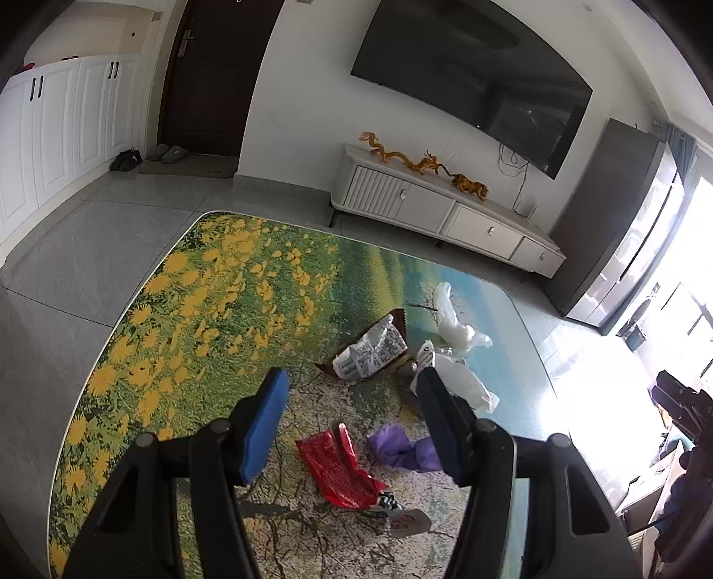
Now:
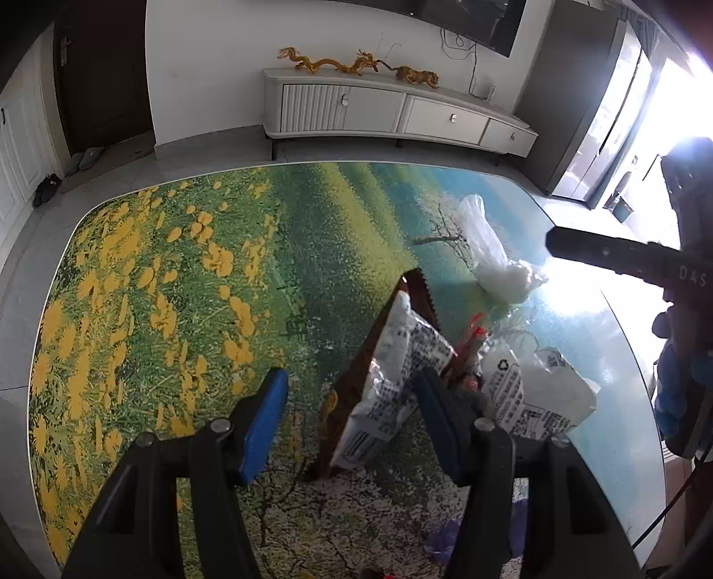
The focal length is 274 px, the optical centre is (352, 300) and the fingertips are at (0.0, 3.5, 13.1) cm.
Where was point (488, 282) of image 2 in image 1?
[444, 333]
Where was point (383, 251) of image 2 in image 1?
[389, 303]
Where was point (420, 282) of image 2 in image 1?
[401, 315]
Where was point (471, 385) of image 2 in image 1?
[412, 364]
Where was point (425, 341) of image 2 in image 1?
[393, 337]
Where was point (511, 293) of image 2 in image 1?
[457, 342]
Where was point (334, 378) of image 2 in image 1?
[346, 345]
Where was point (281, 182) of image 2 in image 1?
[344, 249]
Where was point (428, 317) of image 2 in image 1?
[400, 330]
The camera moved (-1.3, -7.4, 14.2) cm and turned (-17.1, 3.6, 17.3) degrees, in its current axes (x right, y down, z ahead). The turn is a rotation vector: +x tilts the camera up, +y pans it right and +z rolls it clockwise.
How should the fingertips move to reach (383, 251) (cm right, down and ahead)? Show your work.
Match in image 1: (389, 303)
Lens distortion: small
Without the rotation = (389, 303) rotated by (17.1, -3.6, -17.3) degrees = (360, 211)
Disparity in y = 211 - 251 = -40 px
Pixels from centre = 211 - 300 = -89 px
Depth = (focal length × move down - pixels from centre × move ahead) / disparity = (274 × (-7.4) - (-89) × 14.2) / (-40) = (-2027.6 - (-1263.8)) / (-40) = -763.8 / (-40) = 19.1 cm
Right of the camera = (x - centre x) × depth / focal length = (383 - 352) × 19.1 / 274 = 2.2 cm
Down from the camera = (y - centre y) × depth / focal length = (251 - 300) × 19.1 / 274 = -3.4 cm
Offset = (right, down, depth) - fingertips = (2.2, -3.4, 19.1) - (0.0, 3.5, 13.1) = (2.2, -6.9, 6.0) cm
Would closing now pinch that exact spot? no
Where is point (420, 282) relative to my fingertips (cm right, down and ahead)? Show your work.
Match in image 1: (401, 315)
Lens distortion: small
Without the rotation = (401, 315) rotated by (17.1, -3.6, -17.3) degrees = (375, 220)
Disparity in y = 220 - 282 = -62 px
Pixels from centre = 220 - 300 = -80 px
Depth = (focal length × move down - pixels from centre × move ahead) / disparity = (274 × (-7.4) - (-80) × 14.2) / (-62) = (-2027.6 - (-1136)) / (-62) = -891.6 / (-62) = 14.4 cm
Right of the camera = (x - centre x) × depth / focal length = (420 - 352) × 14.4 / 274 = 3.6 cm
Down from the camera = (y - centre y) × depth / focal length = (282 - 300) × 14.4 / 274 = -0.9 cm
Offset = (right, down, depth) - fingertips = (3.6, -0.9, 14.4) - (0.0, 3.5, 13.1) = (3.6, -4.4, 1.3) cm
Would closing now pinch that exact spot? no
